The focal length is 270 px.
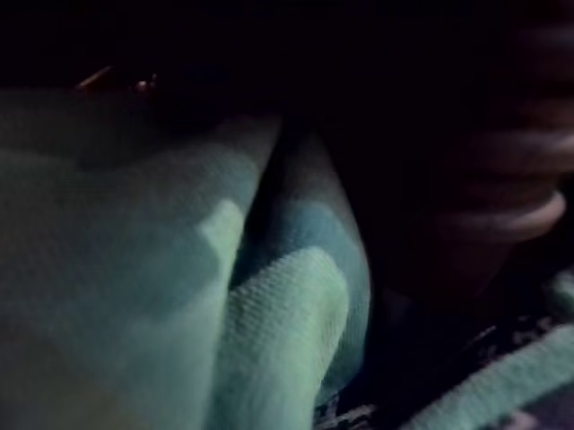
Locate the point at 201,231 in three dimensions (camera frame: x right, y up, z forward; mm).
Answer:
(-14, -1, 40)

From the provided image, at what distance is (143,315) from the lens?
0.03m

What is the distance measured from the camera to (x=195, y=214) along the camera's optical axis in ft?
0.13

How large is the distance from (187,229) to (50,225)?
0.053 feet

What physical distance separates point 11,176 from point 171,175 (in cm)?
2.0

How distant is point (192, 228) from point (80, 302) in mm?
15

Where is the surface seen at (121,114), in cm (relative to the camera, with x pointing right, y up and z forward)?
(-3.2, 2.0, 5.0)

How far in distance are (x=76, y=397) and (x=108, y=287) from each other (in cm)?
1.1

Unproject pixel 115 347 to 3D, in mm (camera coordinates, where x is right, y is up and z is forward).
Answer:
(-20, -14, 31)

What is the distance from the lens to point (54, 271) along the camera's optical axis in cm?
3.2

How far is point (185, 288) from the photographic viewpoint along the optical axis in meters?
0.04

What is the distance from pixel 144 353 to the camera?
32 millimetres

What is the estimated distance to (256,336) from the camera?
1.59 inches

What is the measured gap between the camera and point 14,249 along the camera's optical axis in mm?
32

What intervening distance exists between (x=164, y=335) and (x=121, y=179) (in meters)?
0.02

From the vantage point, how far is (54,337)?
2.8 cm

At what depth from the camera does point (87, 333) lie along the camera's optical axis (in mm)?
30
